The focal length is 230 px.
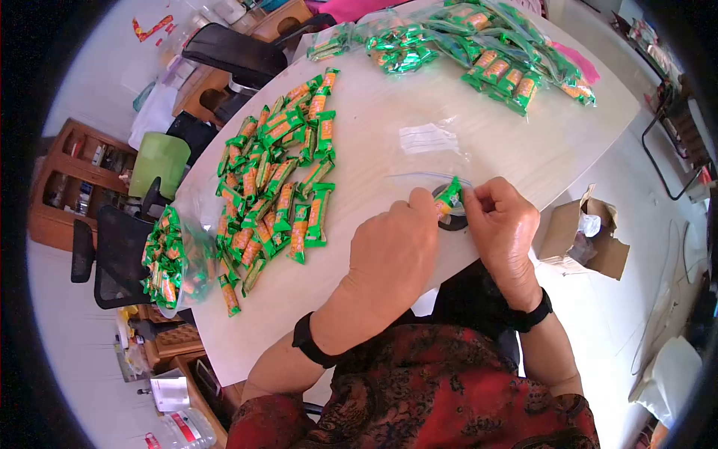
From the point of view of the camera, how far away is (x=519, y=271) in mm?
214

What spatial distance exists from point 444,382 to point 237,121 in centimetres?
67.6

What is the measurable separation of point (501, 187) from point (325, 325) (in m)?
0.21

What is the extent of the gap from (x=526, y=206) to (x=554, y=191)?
10.8cm

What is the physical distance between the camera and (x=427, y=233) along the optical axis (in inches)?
7.14

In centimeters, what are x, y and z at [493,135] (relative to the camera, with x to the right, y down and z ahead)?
(16.6, -14.5, 27.1)

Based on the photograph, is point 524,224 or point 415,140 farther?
point 415,140

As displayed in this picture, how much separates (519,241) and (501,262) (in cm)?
3.1

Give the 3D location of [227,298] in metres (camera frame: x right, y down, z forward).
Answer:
(-0.270, 0.110, 0.342)

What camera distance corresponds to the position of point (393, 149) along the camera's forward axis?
29.8 cm

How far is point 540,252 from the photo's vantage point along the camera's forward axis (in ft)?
2.62

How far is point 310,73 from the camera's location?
15.87 inches

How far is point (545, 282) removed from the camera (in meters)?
0.78

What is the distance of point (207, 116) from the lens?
2.799 ft

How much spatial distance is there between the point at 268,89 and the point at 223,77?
549 millimetres

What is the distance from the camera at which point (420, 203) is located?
19.8cm

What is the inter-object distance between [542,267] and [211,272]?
111.2 cm

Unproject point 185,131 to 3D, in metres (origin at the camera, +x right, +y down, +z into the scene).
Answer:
(-1.328, -0.740, 1.049)

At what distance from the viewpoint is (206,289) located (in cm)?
35.9
